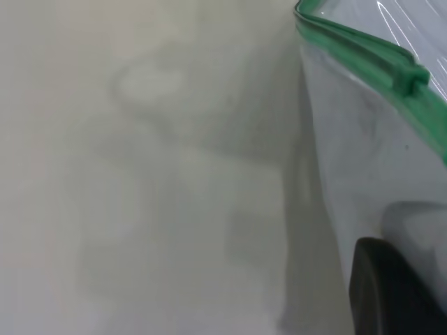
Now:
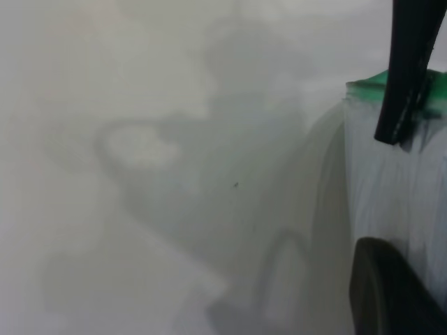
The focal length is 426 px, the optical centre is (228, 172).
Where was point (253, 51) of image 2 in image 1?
out of view
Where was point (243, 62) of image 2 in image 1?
out of view
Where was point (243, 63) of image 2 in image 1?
out of view
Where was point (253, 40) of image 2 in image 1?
out of view
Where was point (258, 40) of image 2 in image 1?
out of view
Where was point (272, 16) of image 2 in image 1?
out of view
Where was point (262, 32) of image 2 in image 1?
out of view
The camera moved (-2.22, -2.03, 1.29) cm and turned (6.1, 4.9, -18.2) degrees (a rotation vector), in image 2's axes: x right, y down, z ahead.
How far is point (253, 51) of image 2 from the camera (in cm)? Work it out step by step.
Same point in image 1: out of view, so can't triangulate
Depth ≈ 32.4 cm
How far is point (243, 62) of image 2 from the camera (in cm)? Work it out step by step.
Same point in image 1: out of view, so can't triangulate
Depth ≈ 31.8 cm
